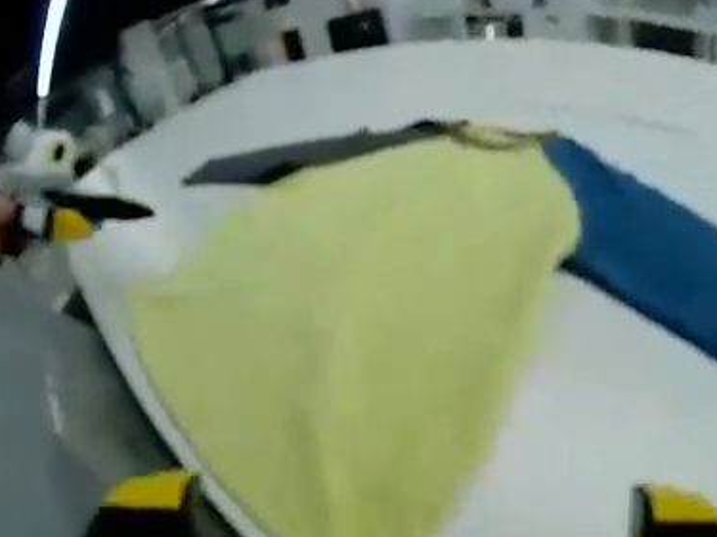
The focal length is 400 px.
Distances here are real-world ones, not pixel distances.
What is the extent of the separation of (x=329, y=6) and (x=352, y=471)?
10.924 feet

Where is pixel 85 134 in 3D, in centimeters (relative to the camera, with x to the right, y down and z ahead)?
(-376.9, -186.0, 432.0)

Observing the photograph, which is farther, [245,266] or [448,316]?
[245,266]

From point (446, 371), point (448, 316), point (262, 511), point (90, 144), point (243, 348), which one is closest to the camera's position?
point (262, 511)

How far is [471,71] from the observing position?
72.8 cm

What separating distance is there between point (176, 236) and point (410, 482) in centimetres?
42.4

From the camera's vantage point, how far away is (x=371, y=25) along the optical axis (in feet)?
8.11

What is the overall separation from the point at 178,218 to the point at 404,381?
430 mm

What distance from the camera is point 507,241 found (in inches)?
10.92

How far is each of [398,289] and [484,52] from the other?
0.88 metres

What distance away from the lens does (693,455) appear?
12.4 centimetres

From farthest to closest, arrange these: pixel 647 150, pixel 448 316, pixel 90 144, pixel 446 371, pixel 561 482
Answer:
pixel 90 144
pixel 647 150
pixel 448 316
pixel 446 371
pixel 561 482

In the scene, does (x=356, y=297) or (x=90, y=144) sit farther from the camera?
(x=90, y=144)

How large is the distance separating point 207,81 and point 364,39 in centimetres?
369.3

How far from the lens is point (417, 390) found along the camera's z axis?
20.6 centimetres

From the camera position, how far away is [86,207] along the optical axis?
1.222ft

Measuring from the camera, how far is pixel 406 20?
2.56 metres

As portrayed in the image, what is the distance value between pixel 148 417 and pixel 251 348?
0.318 ft

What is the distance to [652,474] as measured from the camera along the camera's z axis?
0.13m

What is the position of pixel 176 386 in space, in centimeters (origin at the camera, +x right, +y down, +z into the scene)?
(-13.5, 8.3, 26.4)

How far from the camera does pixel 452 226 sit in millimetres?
310

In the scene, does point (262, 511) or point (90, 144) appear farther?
point (90, 144)

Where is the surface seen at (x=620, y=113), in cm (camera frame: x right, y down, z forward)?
(34.2, -21.8, 42.6)
